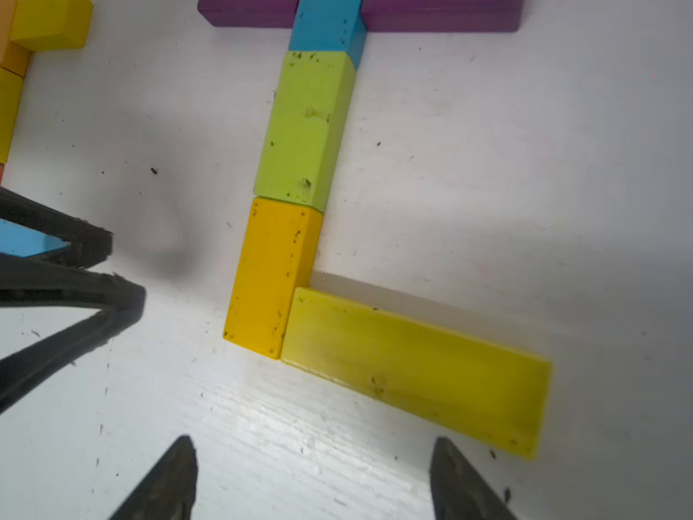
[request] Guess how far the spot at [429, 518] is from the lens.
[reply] 14.3 cm
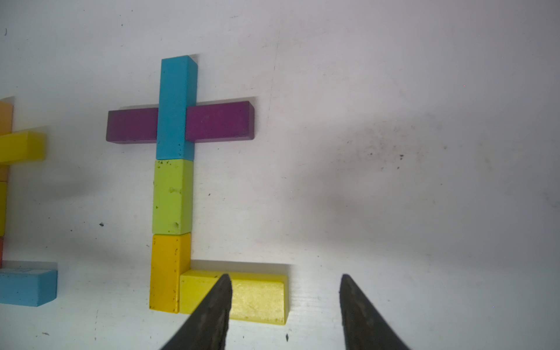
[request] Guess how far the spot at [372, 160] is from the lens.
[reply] 15.4 cm
